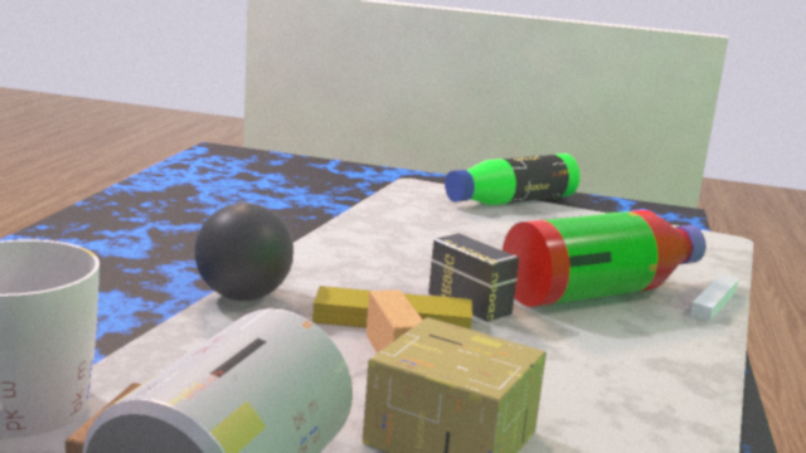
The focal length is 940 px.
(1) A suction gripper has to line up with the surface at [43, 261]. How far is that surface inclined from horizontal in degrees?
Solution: 87°
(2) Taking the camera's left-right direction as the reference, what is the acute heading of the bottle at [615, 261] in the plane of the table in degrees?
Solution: 28°
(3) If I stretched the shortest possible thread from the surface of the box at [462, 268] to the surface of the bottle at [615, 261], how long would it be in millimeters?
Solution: 18 millimetres
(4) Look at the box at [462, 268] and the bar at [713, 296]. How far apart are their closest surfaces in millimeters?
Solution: 134 millimetres
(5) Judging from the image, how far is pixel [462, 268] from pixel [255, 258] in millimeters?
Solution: 143 millimetres
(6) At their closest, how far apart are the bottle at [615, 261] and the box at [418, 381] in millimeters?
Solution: 148 millimetres
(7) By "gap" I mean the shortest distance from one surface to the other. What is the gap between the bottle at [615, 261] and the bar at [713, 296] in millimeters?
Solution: 18 millimetres
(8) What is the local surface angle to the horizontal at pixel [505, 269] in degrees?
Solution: 90°
